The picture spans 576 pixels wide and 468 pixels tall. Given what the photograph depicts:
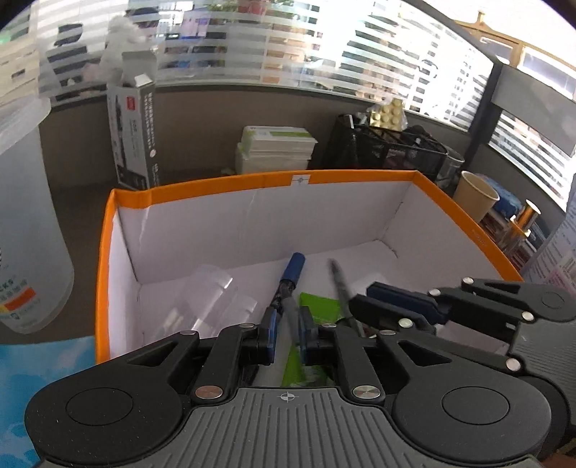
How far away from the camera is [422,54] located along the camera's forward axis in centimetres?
33.5

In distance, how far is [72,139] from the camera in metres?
0.258

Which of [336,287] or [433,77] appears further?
[433,77]

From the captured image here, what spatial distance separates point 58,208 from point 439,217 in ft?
1.554

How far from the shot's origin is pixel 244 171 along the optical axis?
0.344 m

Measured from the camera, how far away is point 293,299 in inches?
9.14

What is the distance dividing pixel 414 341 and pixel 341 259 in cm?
21.0

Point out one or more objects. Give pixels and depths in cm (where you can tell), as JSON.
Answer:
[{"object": "grey pen", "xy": [340, 284], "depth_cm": 25.8}, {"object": "green packet", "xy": [317, 309]}, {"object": "blue-capped pen", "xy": [292, 273], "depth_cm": 24.4}, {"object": "orange-rimmed box", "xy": [468, 216]}]

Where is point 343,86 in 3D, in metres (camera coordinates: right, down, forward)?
(0.084, -0.250, 0.356)

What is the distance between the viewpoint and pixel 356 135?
33.8 cm

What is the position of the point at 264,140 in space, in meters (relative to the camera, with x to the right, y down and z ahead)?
(-0.032, -0.141, 0.329)

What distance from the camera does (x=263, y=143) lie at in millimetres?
331

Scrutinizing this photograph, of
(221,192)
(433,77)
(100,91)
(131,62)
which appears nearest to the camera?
(221,192)

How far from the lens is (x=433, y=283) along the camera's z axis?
0.852ft

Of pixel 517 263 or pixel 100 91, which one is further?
pixel 517 263

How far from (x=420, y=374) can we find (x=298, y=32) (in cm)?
39.2

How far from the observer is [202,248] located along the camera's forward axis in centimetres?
21.5

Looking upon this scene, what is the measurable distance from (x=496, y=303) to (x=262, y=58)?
14.56 inches
